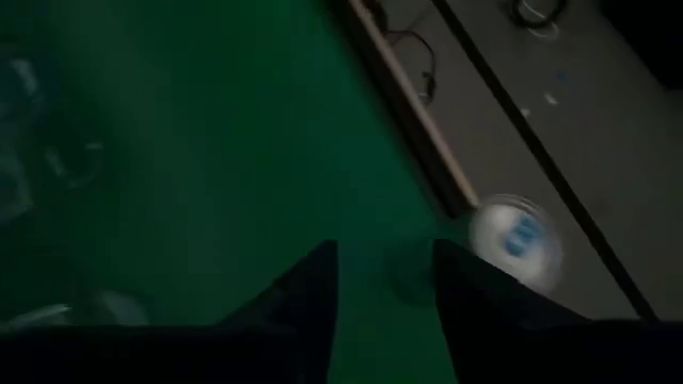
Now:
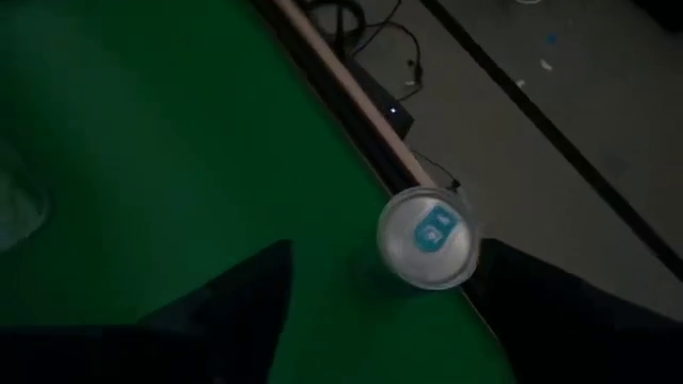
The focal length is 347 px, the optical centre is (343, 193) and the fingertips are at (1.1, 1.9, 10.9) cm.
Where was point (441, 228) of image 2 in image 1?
[525, 237]
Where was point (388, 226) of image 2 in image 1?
[478, 226]
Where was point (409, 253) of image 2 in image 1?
[496, 255]
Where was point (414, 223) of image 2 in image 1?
[503, 228]
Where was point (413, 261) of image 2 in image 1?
[499, 263]
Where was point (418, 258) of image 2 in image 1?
[505, 261]
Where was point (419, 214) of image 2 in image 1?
[508, 221]
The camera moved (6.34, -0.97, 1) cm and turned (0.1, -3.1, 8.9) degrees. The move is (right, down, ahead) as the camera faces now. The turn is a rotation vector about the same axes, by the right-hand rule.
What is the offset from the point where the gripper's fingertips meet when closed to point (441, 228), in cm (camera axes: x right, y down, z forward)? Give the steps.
Match in image 1: (525, 237)
Lens distortion: small
Without the rotation = (525, 237) rotated by (-0.1, 3.1, -8.9) degrees = (555, 208)
Parallax in x = 555 - 441 = 114 px
Pixels from centre = 555 - 343 = 212 px
Depth = (focal length × move right - pixels from centre × move ahead) / parallax = (347 × 6.34 - 212 × 1) / 114 = (2199.98 - 212) / 114 = 1987.98 / 114 = 17.4 cm
Right of the camera = (x - centre x) × depth / focal length = (441 - 343) × 17.4 / 347 = 4.9 cm
Down from the camera = (y - centre y) × depth / focal length = (228 - 193) × 17.4 / 347 = 1.8 cm
From the fingertips = (right, down, depth) - fingertips = (4.9, 1.8, 17.4) - (1.1, 1.9, 10.9) = (3.8, -0.1, 6.5) cm
Between the fingers? no
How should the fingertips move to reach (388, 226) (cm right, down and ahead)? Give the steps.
Match in image 1: (478, 226)
Lens distortion: small
Without the rotation = (478, 226) rotated by (-0.1, 3.1, -8.9) degrees = (504, 204)
Parallax in x = 504 - 388 = 116 px
Pixels from centre = 504 - 343 = 161 px
Depth = (focal length × move right - pixels from centre × move ahead) / parallax = (347 × 6.34 - 161 × 1) / 116 = (2199.98 - 161) / 116 = 2038.98 / 116 = 17.6 cm
Right of the camera = (x - centre x) × depth / focal length = (388 - 343) × 17.6 / 347 = 2.3 cm
Down from the camera = (y - centre y) × depth / focal length = (226 - 193) × 17.6 / 347 = 1.7 cm
From the fingertips = (right, down, depth) - fingertips = (2.3, 1.7, 17.6) - (1.1, 1.9, 10.9) = (1.2, -0.2, 6.7) cm
Between the fingers? no
